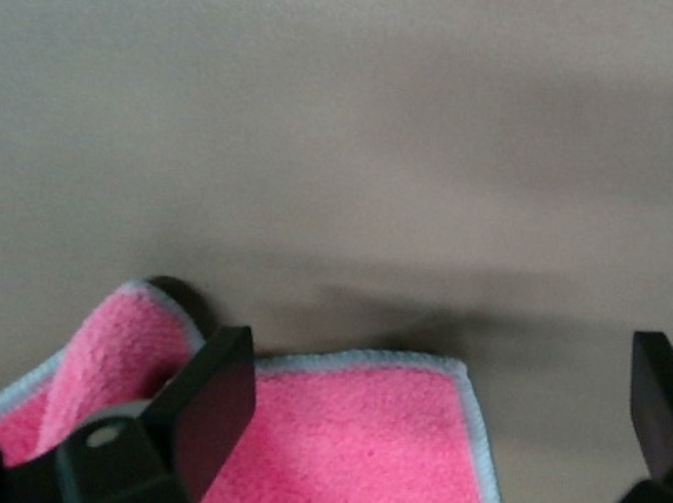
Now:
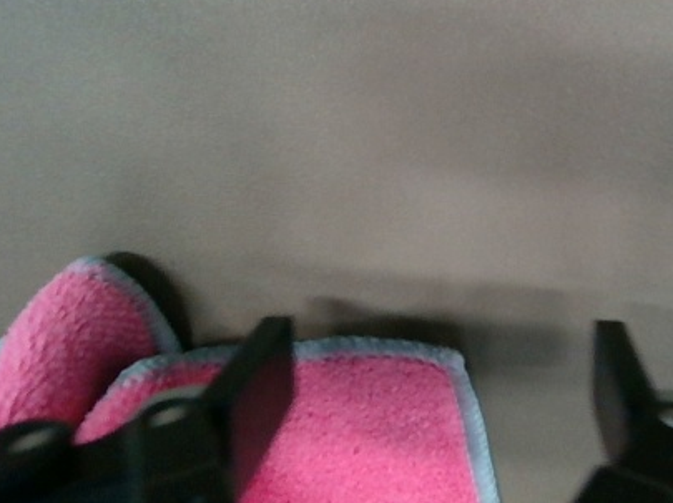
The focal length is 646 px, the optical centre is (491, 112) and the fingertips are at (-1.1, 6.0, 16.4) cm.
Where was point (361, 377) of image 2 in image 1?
[375, 386]
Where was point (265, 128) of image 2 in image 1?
[280, 154]
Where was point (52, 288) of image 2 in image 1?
[105, 308]
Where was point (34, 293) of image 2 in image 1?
[89, 312]
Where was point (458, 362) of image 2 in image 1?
[462, 370]
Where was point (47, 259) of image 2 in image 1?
[99, 283]
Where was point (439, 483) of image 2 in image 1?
[445, 482]
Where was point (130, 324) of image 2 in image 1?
[174, 339]
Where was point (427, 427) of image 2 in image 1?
[435, 431]
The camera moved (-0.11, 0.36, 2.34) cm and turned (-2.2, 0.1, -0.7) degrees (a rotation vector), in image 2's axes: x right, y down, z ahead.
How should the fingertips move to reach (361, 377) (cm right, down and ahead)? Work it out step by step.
Same point in image 1: (375, 386)
Lens distortion: small
With the camera's turn undone = (375, 386) rotated by (2.2, -0.1, 0.7) degrees = (372, 356)
Disparity in y = 356 − 377 = -21 px
Pixels from centre = 356 − 112 = 244 px
Depth = (focal length × move down − pixels from centre × move ahead) / disparity = (646 × 0.36 − 244 × 2.34) / (-21) = (232.56 − 570.96) / (-21) = -338.4 / (-21) = 16.1 cm
Right of the camera = (x − centre x) × depth / focal length = (361 − 491) × 16.1 / 646 = -3.2 cm
Down from the camera = (y − centre y) × depth / focal length = (377 − 112) × 16.1 / 646 = 6.6 cm
Offset = (right, down, depth) − fingertips = (-3.2, 6.6, 16.1) − (-1.1, 6.0, 16.4) = (-2.1, 0.6, -0.3) cm
Is that point where the fingertips would close? maybe
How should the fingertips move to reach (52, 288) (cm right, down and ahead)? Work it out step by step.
Same point in image 1: (105, 308)
Lens distortion: small
With the camera's turn undone = (105, 308) rotated by (2.2, -0.1, 0.7) degrees = (105, 277)
Disparity in x = 105 − 52 = 53 px
Pixels from centre = 105 − 491 = -386 px
Depth = (focal length × move right − pixels from centre × move ahead) / disparity = (646 × (-0.11) − (-386) × 2.34) / 53 = (-71.06 − (-903.24)) / 53 = 832.18 / 53 = 15.7 cm
Right of the camera = (x − centre x) × depth / focal length = (52 − 491) × 15.7 / 646 = -10.7 cm
Down from the camera = (y − centre y) × depth / focal length = (288 − 112) × 15.7 / 646 = 4.3 cm
Offset = (right, down, depth) − fingertips = (-10.7, 4.3, 15.7) − (-1.1, 6.0, 16.4) = (-9.6, -1.7, -0.7) cm
Is that point where the fingertips would close? no
